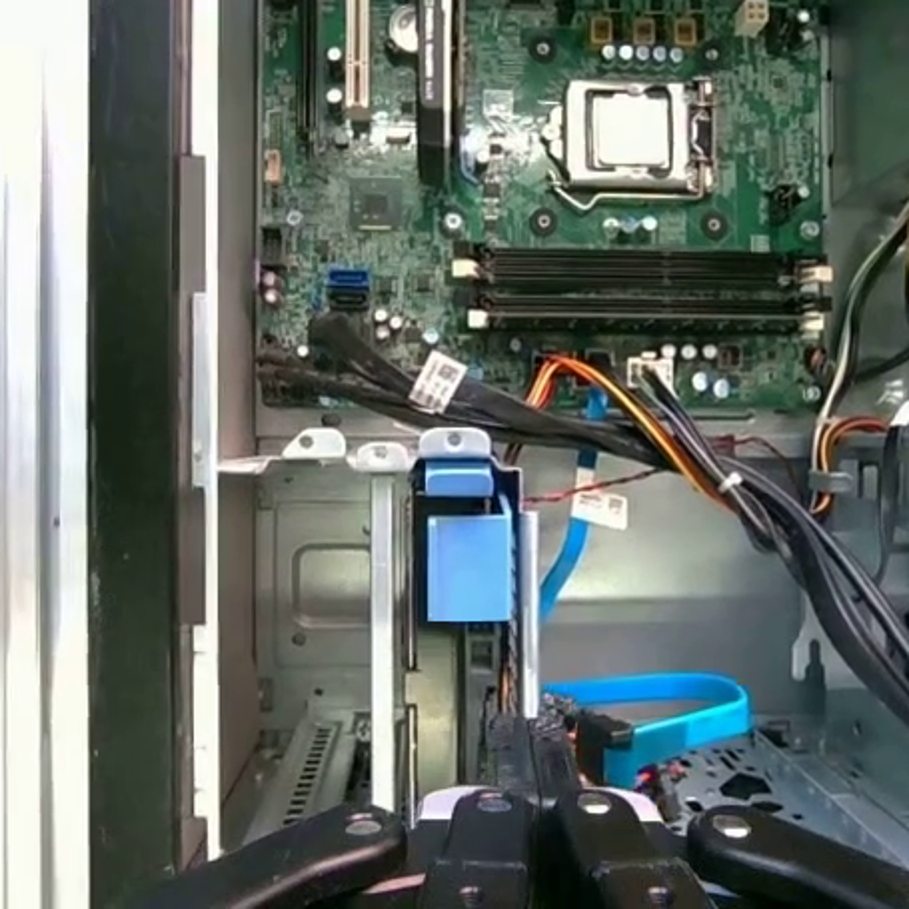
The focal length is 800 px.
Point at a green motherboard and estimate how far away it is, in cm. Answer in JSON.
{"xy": [616, 208], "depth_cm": 34.1}
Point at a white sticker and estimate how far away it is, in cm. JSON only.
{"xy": [434, 388], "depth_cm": 26.7}
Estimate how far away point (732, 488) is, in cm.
28.5
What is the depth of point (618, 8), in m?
0.34
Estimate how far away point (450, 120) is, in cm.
27.2
